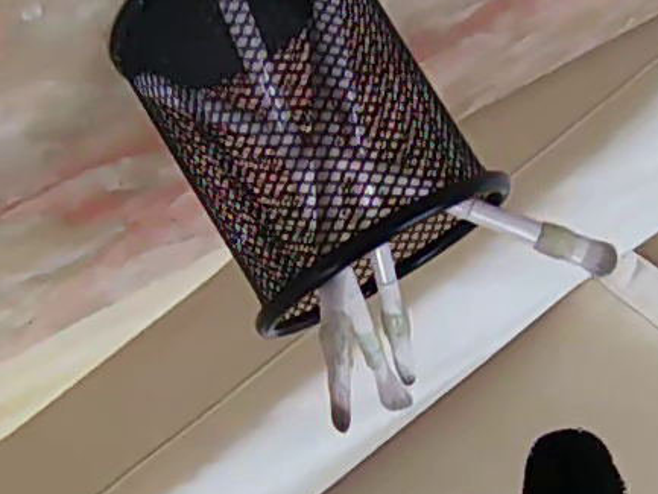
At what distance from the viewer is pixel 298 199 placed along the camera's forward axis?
0.801ft

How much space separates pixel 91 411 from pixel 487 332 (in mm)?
225

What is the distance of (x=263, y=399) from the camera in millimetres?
432

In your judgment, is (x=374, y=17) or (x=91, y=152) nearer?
(x=374, y=17)

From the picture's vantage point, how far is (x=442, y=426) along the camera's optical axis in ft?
1.594

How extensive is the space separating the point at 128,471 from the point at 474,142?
0.939 ft

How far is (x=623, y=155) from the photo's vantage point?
1.799ft

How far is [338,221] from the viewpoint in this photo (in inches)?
9.41

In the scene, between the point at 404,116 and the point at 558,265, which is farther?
the point at 558,265

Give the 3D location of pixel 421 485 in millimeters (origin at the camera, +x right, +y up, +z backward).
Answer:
(54, -139, -471)

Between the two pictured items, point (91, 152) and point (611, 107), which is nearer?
point (91, 152)

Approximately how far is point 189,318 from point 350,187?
0.826 feet

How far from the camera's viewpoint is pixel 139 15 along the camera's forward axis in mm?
254

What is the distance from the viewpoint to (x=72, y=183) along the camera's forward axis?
1.085 ft

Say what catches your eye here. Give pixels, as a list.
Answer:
- black mesh holder [306, 119]

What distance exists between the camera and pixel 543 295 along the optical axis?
0.505 metres

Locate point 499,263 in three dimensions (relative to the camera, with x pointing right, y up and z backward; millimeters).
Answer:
(102, -10, -491)

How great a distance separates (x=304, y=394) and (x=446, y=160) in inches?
8.34
